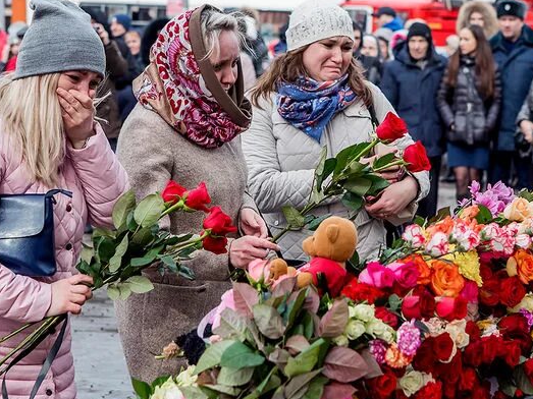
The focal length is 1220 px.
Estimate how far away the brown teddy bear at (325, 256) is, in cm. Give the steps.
Edges: (347, 219), (330, 296)
Physical size: about 20.1 cm
Apparent size = sqrt((347 - 330)^2 + (296 - 219)^2) = 79 px
Depth = focal length * physical size / apparent size = 1220 * 20.1 / 79 = 310.4 cm
